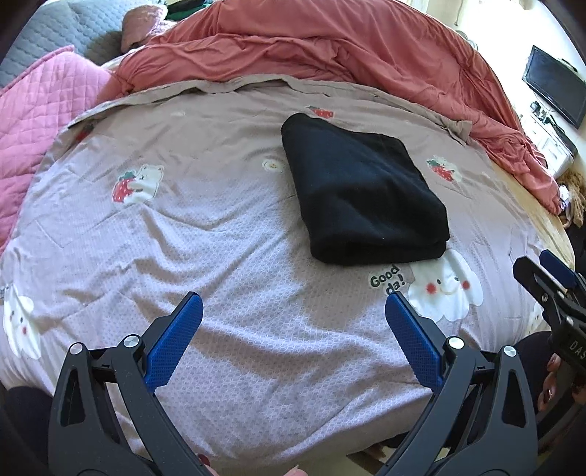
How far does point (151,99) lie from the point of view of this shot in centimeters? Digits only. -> 39.1
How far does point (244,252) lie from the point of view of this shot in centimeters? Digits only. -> 22.4
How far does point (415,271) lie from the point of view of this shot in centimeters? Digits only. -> 23.9
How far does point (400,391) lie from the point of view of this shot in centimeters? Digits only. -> 15.5
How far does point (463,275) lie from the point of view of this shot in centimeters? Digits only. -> 23.7
